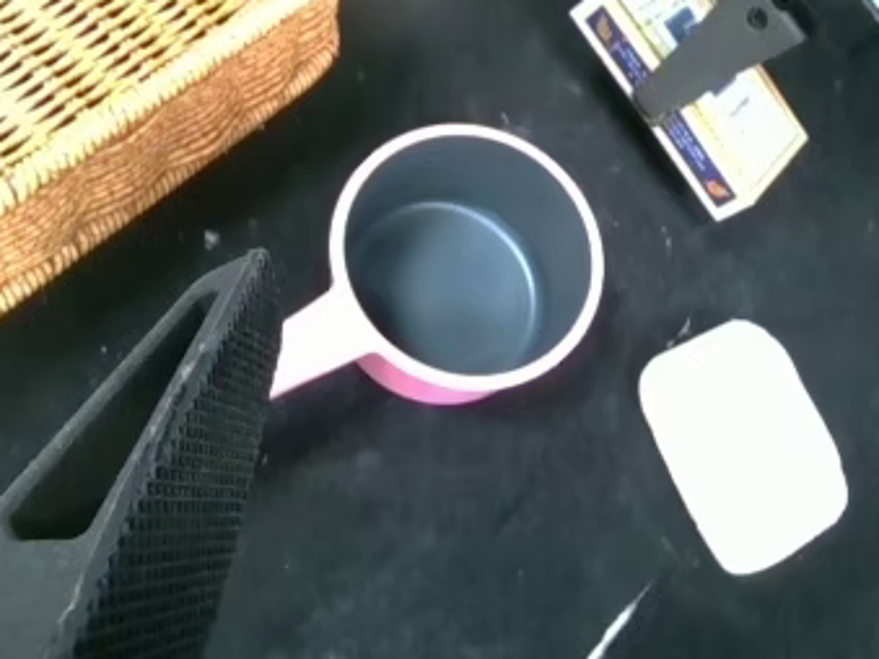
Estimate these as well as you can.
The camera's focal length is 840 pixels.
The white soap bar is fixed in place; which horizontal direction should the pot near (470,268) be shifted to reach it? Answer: Right
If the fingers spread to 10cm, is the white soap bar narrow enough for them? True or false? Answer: True
